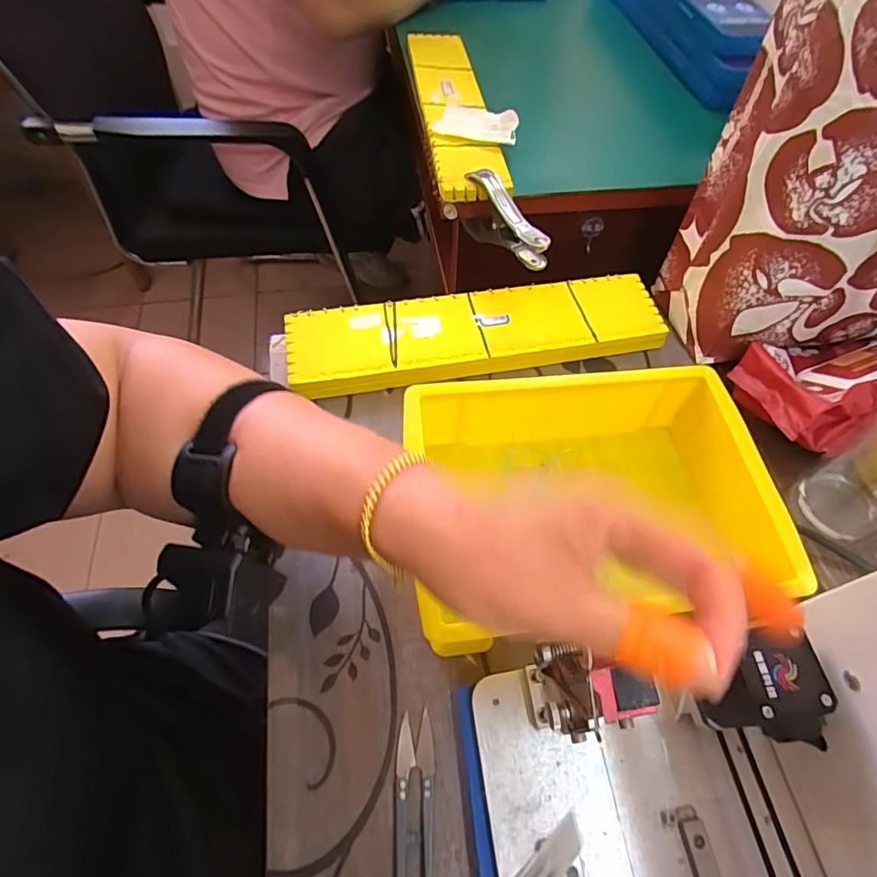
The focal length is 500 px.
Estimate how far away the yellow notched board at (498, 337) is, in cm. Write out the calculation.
Edges: (285, 358), (658, 312)
True size ≈ 35.4 cm
Size in the image = √((658 - 285)² + (358 - 312)²) = 376 px
Depth = focal length × true size / size in the image = 500 × 35.4 / 376 = 47.1 cm
